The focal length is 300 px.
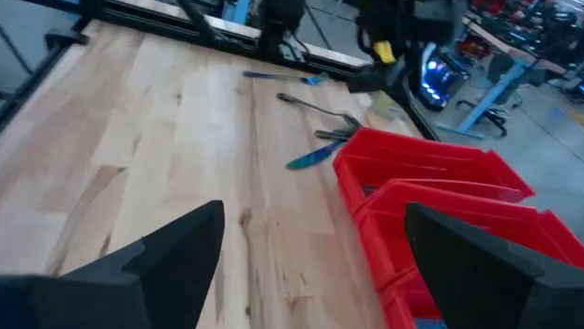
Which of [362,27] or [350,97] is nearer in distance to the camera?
[362,27]

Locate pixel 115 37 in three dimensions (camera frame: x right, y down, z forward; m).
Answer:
(-0.329, -0.238, 0.558)

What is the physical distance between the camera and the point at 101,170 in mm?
351

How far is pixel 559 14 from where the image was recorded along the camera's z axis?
3.109 metres

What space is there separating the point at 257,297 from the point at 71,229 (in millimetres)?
195

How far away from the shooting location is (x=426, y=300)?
0.339 metres

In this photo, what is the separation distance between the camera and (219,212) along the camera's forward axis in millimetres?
99

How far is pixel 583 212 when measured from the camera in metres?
2.906

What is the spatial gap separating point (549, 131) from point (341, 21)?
3.377m

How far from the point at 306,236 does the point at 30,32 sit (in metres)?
0.629

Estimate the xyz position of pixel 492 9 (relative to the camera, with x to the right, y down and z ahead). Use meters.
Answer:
(2.294, -1.769, 3.461)

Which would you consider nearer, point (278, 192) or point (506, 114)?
point (278, 192)

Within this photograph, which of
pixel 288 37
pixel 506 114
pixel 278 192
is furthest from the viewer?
pixel 506 114

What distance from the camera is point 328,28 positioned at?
4.070 m

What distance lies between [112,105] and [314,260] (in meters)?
0.354

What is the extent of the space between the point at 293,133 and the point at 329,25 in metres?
4.132

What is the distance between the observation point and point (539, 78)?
305.0 centimetres

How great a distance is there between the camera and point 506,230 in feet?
1.454

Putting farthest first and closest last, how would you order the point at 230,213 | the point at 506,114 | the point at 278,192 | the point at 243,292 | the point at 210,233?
the point at 506,114 > the point at 278,192 > the point at 230,213 > the point at 243,292 > the point at 210,233

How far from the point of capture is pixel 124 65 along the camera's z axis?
50.5 centimetres

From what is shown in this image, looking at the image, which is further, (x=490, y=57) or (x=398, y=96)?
(x=490, y=57)

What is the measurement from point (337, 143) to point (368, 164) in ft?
0.302

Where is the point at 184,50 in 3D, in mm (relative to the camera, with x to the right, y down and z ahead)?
(-218, -232, 609)
